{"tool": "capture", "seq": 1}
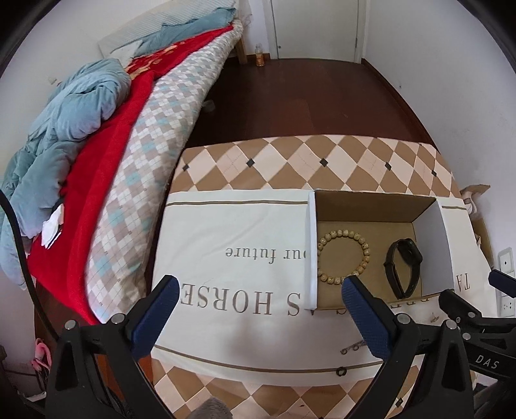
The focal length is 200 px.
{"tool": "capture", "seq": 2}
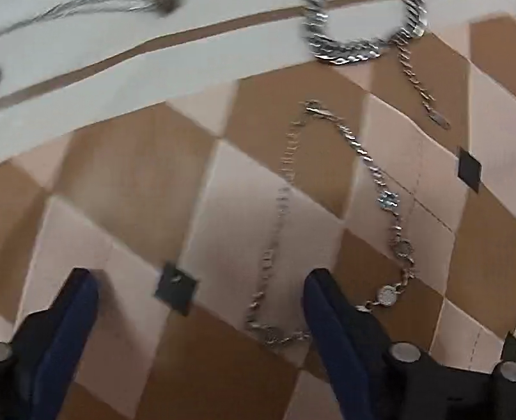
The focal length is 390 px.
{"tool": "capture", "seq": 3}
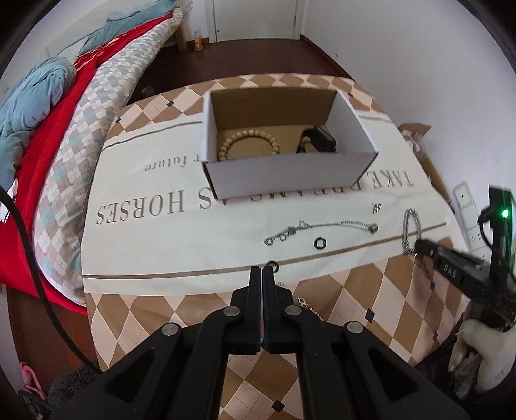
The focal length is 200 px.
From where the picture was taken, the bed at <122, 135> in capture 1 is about 35.6 cm away.
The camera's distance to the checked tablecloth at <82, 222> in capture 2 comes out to 12.0 cm.
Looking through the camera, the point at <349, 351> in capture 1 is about 18.1 cm away.
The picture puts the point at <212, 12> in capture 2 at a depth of 13.5 cm.
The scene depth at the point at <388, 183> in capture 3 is 24.4 cm.
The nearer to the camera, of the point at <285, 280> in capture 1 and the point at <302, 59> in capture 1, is the point at <285, 280> in capture 1.
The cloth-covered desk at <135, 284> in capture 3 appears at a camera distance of 18.5 cm.
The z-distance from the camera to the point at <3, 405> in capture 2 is 5.8 cm.
